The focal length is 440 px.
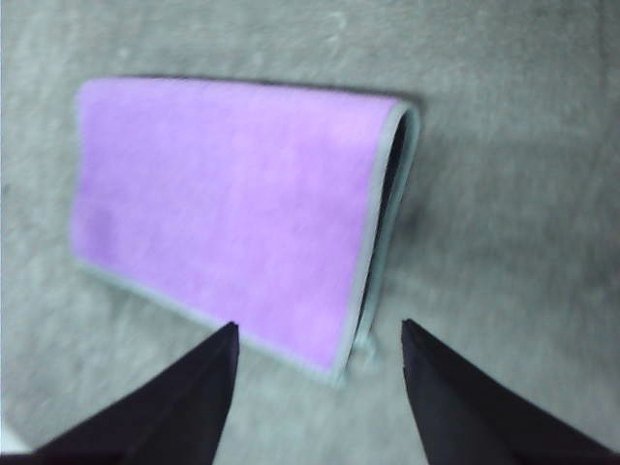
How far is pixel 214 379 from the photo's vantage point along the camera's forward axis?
0.327 feet

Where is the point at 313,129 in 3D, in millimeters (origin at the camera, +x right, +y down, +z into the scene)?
(-2, -46, 198)

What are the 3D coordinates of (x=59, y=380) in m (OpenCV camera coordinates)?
(-0.190, 0.110, 0.323)

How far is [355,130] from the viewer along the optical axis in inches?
7.18

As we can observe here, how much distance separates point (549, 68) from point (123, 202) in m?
0.24

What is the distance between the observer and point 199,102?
243 mm

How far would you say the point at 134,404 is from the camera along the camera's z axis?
8.1 cm

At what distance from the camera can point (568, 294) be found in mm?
157

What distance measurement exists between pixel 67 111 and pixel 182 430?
1.098 feet

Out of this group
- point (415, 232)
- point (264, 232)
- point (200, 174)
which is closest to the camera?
point (415, 232)

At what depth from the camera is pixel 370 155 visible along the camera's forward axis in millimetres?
178

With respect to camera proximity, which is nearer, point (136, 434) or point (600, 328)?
point (136, 434)

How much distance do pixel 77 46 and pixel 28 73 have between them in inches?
2.92

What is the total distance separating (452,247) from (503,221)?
0.02 metres

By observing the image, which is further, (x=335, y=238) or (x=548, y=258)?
(x=335, y=238)

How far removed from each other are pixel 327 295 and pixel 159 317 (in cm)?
12.8

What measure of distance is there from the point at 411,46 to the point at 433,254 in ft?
0.30

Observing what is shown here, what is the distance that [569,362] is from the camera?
15.5cm

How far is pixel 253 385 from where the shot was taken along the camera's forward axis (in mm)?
230

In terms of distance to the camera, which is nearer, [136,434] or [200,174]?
[136,434]

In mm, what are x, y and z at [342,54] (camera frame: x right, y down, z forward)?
(12, -86, 215)

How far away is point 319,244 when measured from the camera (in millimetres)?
201

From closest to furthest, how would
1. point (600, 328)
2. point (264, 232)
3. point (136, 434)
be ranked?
point (136, 434) → point (600, 328) → point (264, 232)
